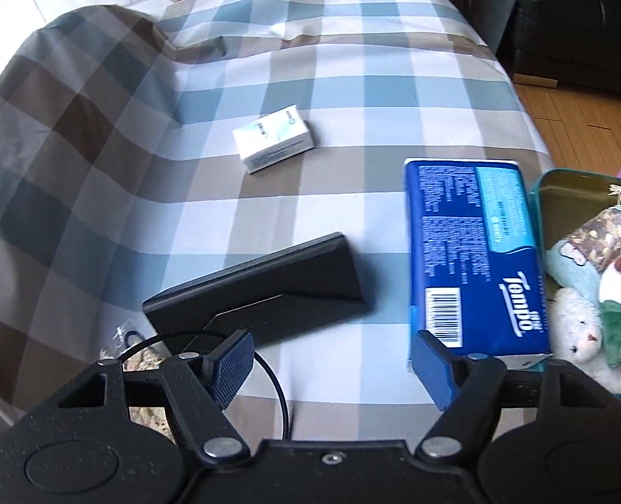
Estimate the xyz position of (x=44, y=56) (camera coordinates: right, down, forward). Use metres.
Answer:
(-0.289, -0.206, 0.279)

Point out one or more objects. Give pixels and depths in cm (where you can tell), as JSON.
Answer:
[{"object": "small white box", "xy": [274, 145], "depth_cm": 34.7}, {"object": "white teddy", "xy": [579, 335], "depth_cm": 19.8}, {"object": "patterned pouch", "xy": [599, 236], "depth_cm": 23.2}, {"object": "blue tissue pack", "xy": [475, 261], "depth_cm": 22.1}, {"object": "metal tin", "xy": [574, 186], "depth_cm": 27.7}, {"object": "thin black cable", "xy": [282, 402]}]

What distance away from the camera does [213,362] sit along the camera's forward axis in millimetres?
104

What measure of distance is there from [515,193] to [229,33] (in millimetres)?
482

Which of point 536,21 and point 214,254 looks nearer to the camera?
point 214,254

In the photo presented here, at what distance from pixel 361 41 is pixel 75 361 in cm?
49.1

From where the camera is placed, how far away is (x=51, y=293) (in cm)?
25.8

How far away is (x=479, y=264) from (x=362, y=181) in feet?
0.498

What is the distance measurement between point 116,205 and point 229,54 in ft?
0.947

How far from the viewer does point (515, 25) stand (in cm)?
73.1

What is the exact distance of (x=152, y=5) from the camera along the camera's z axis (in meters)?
1.070

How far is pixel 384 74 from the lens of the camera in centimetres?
40.9

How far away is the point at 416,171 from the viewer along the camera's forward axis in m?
0.264

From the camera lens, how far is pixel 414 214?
0.815 ft

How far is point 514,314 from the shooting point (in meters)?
0.200

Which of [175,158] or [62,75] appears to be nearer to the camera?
[62,75]

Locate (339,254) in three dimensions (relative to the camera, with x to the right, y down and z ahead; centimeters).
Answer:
(2.0, 0.2, 25.1)

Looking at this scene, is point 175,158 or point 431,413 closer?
point 431,413
